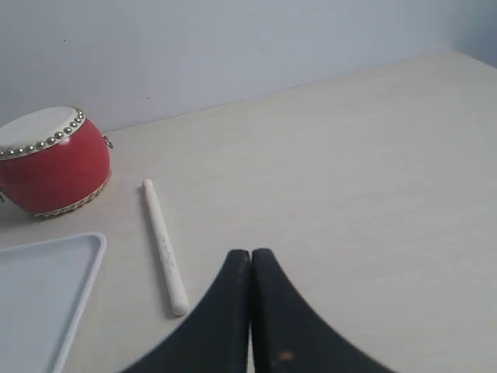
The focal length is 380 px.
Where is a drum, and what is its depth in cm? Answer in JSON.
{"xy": [54, 151], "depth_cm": 43.4}
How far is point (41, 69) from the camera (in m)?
0.59
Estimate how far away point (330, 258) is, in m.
0.33
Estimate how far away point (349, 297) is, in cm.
29.8
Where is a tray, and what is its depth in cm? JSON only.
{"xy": [47, 277], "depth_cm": 39.0}
